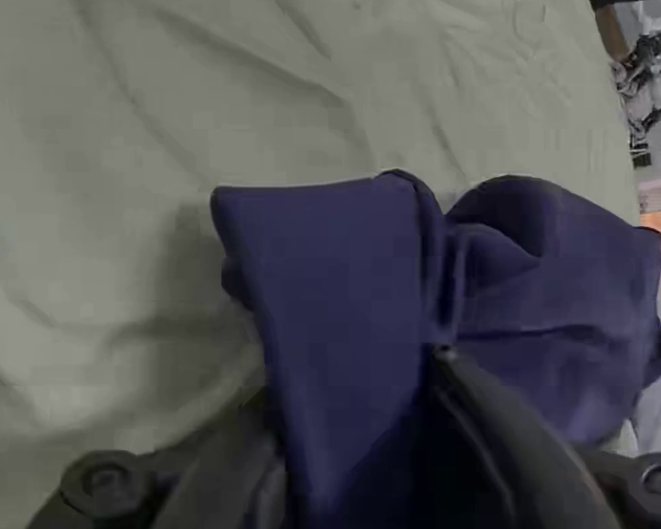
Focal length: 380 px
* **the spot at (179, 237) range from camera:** 3.6 inches.
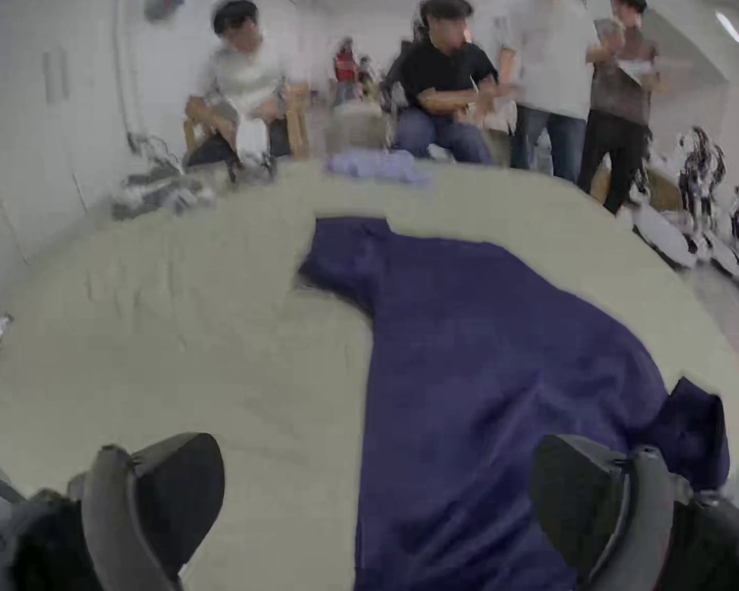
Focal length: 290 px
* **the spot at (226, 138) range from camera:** 42.9 inches.
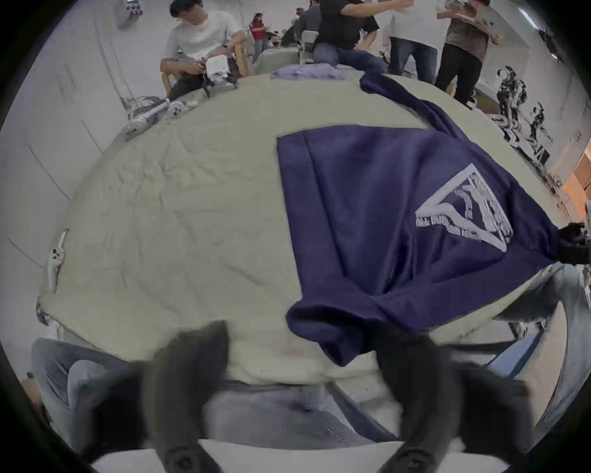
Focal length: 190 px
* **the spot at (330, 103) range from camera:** 16.8 inches.
